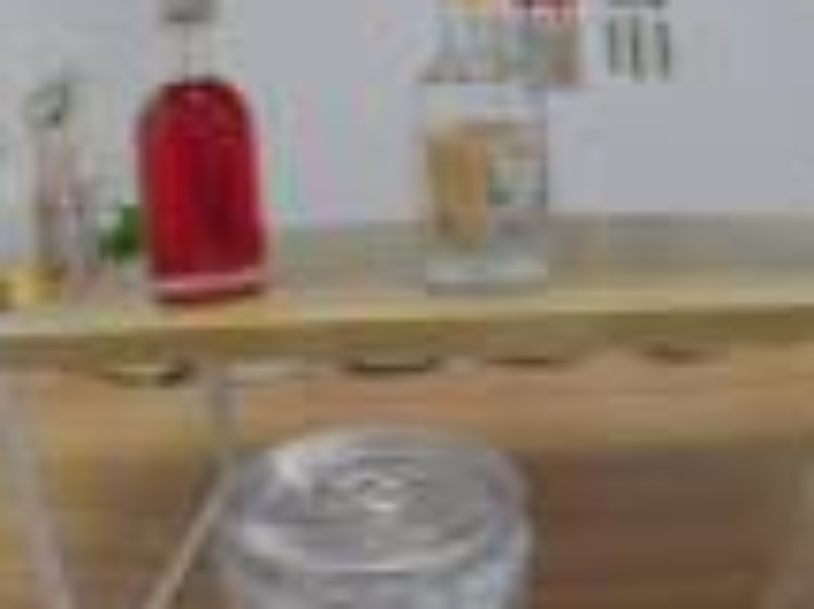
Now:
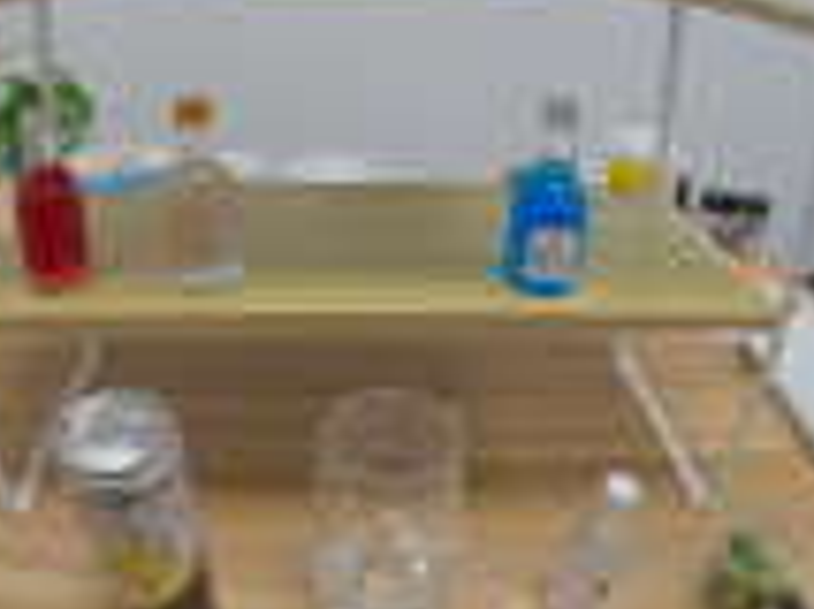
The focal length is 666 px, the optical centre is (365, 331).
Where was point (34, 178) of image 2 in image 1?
[175, 96]
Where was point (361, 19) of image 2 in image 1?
hidden
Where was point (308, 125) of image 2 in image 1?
hidden
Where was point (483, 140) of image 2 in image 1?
hidden
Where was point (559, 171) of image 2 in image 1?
out of view
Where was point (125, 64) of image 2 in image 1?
hidden
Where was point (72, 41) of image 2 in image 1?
hidden
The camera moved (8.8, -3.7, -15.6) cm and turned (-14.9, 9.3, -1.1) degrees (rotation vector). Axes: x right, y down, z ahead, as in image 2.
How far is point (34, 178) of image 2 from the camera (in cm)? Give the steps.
In image 1: (175, 96)
Lens distortion: too large to triangulate
Depth ~ 30.5 cm
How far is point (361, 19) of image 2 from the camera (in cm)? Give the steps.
In image 1: hidden, so can't triangulate
Depth ~ 190.2 cm
